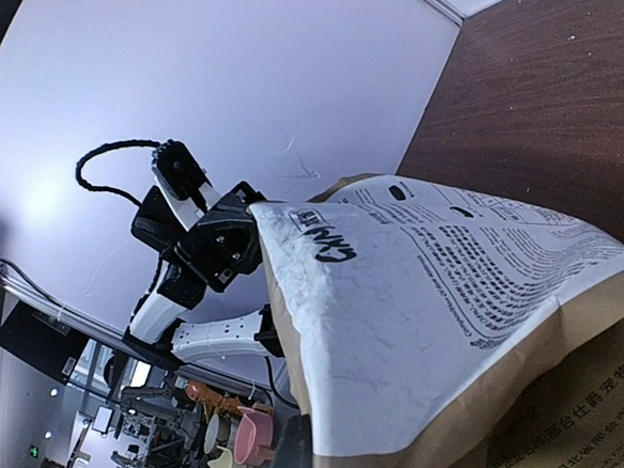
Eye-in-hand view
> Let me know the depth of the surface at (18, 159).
The depth is 0.595 metres.
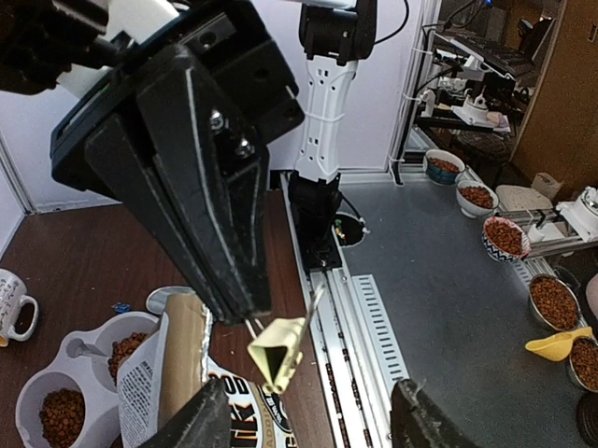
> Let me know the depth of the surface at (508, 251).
The depth is 0.545 metres.
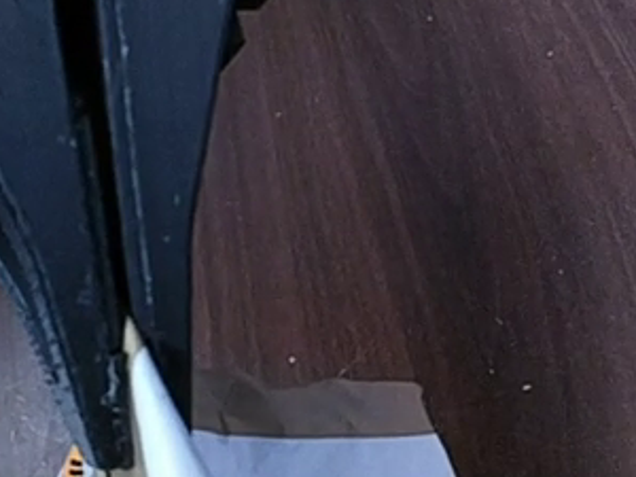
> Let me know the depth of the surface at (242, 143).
The depth is 0.427 metres.
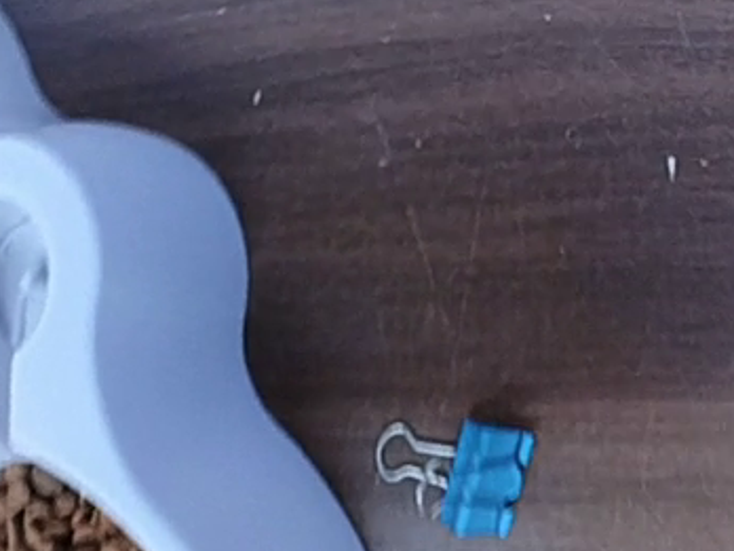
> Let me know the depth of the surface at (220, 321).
The depth is 0.163 metres.
